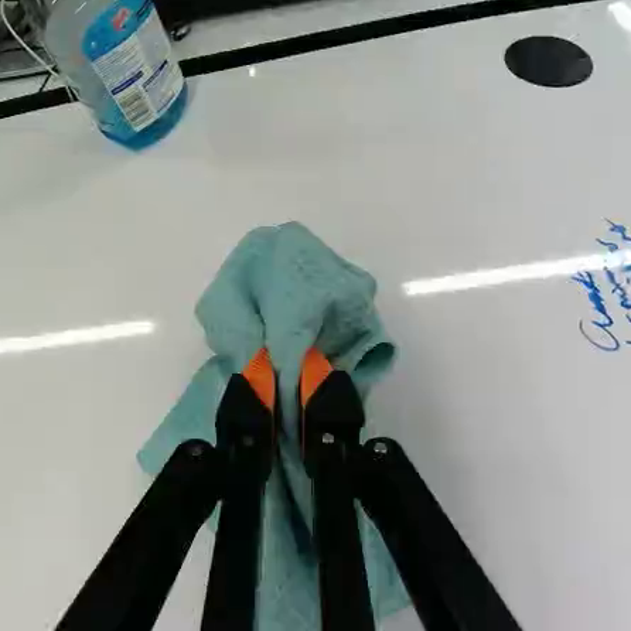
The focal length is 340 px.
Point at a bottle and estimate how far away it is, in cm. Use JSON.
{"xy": [91, 7], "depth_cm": 27.3}
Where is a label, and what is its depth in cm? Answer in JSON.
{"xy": [125, 44], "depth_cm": 30.1}
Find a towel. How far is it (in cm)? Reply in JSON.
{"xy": [282, 294], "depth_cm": 14.7}
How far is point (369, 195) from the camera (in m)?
0.320
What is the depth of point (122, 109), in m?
0.334
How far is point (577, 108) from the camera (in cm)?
33.4
